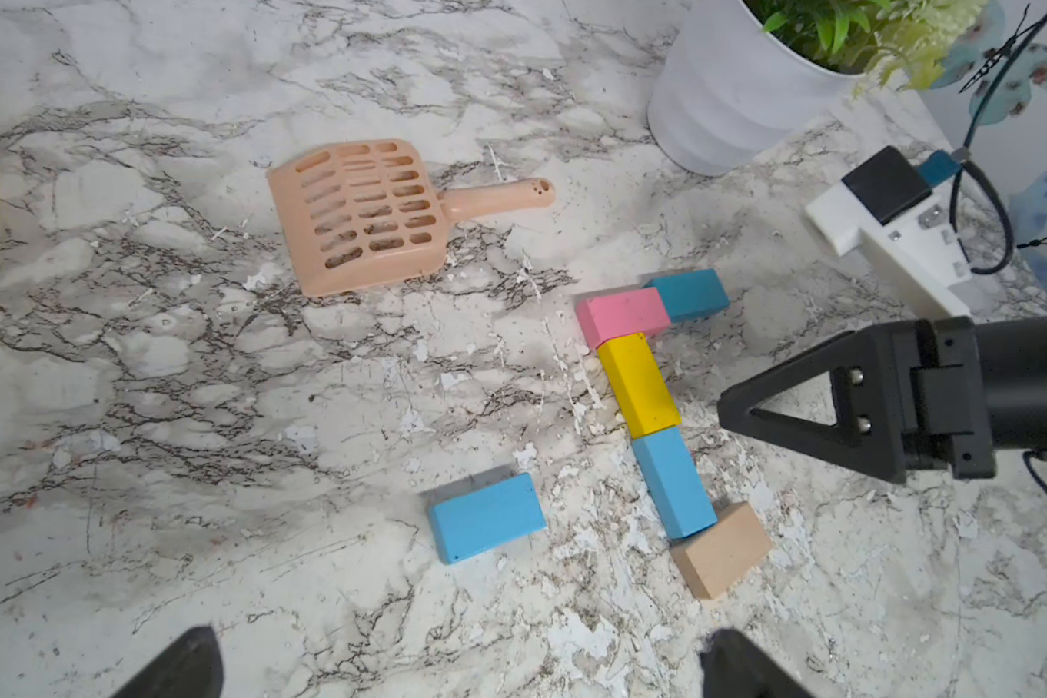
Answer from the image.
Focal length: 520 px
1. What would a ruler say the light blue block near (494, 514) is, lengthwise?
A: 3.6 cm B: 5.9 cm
B: 5.9 cm
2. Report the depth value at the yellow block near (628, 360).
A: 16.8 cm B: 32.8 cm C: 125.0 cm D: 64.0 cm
B: 32.8 cm
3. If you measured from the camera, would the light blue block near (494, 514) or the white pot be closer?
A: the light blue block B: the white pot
A: the light blue block
